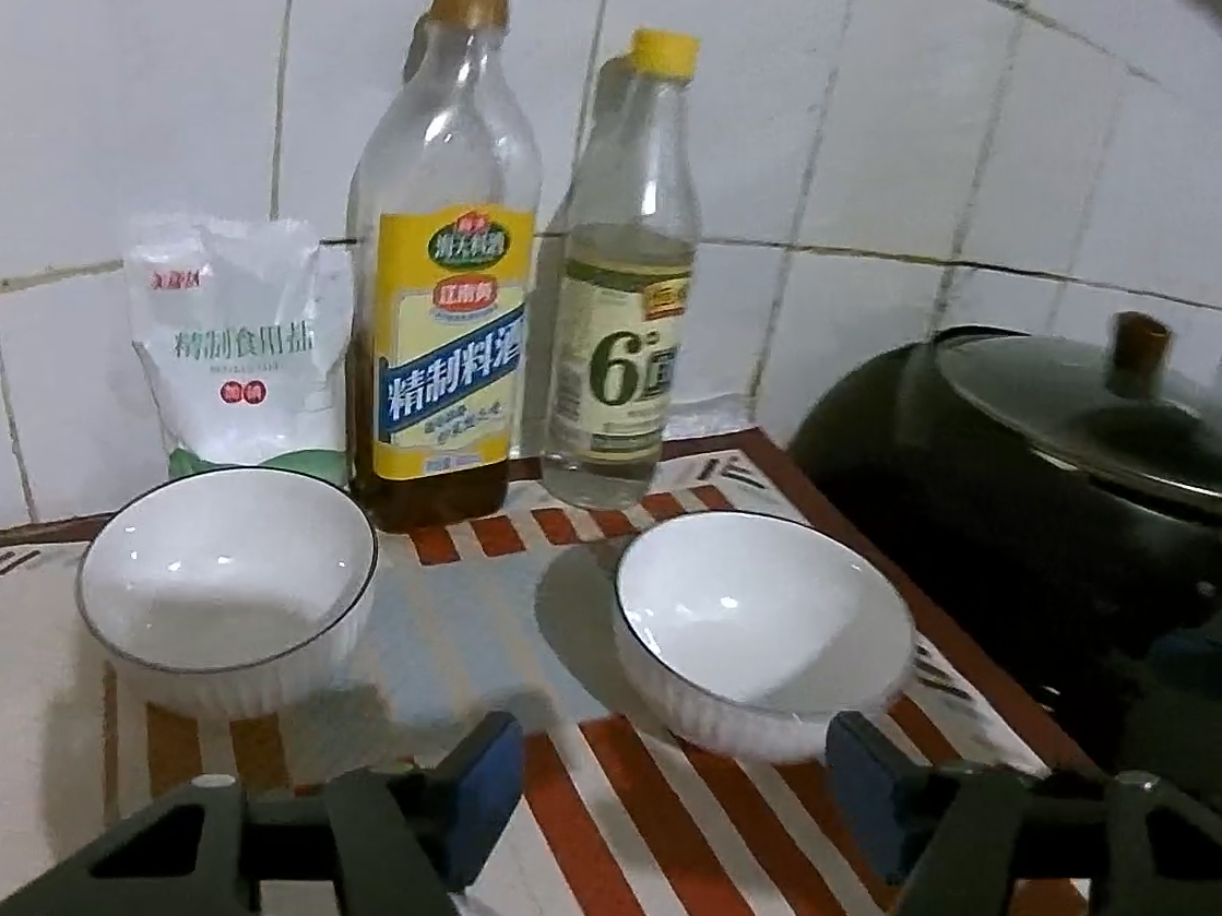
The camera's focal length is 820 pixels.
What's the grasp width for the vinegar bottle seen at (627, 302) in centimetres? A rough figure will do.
approximately 6 cm
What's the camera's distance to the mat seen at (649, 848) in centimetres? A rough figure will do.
approximately 28 cm
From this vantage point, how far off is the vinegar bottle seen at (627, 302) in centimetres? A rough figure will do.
approximately 38 cm
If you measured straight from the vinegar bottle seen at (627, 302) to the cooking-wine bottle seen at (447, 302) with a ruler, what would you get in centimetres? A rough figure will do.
approximately 9 cm
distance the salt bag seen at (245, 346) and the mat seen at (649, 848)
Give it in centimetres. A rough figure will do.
approximately 28 cm
